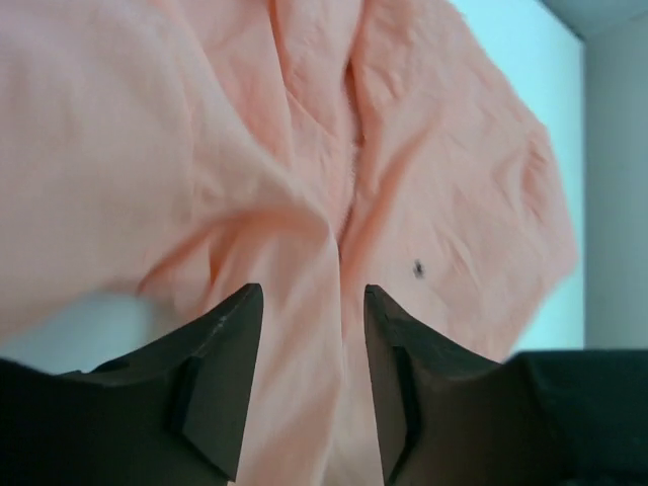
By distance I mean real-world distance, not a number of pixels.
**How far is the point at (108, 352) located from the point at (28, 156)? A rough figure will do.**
about 10 centimeters

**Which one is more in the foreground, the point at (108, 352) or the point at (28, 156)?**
the point at (28, 156)

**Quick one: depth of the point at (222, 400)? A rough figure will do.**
about 10 centimeters

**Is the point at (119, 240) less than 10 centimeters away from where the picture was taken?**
no

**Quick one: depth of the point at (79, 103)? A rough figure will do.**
about 14 centimeters

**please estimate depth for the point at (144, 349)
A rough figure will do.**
about 9 centimeters

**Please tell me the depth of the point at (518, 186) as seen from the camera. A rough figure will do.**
about 36 centimeters

